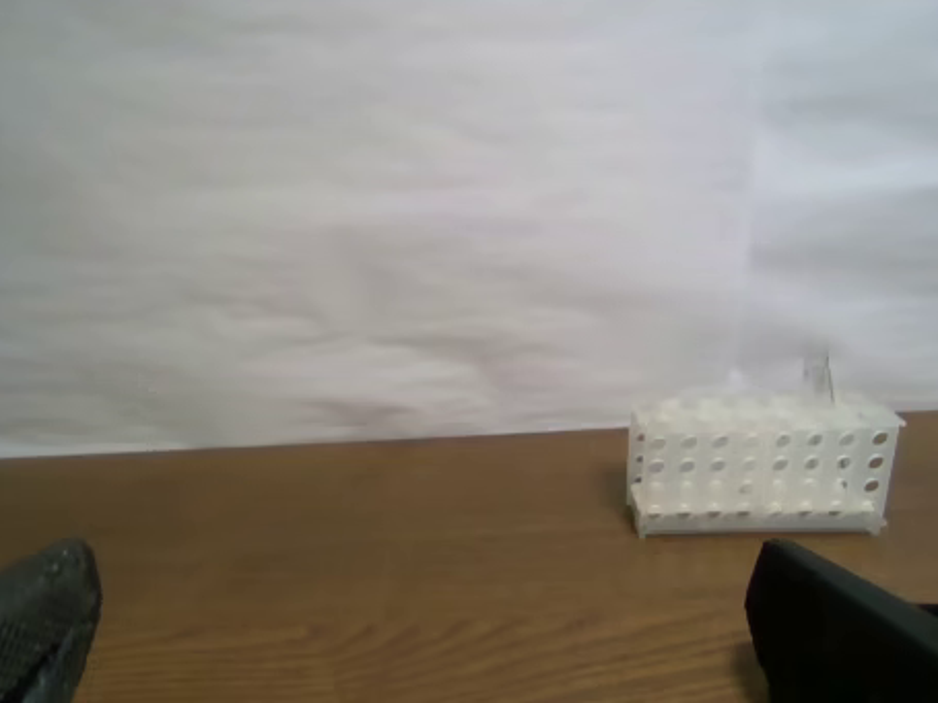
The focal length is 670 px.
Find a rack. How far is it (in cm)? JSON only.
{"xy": [763, 466], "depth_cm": 48.5}
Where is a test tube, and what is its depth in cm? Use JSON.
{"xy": [823, 376], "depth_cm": 66.3}
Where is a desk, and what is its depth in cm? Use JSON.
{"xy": [291, 561], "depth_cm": 50.9}
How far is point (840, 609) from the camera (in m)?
0.08
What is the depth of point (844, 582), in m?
0.08
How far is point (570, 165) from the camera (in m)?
0.61
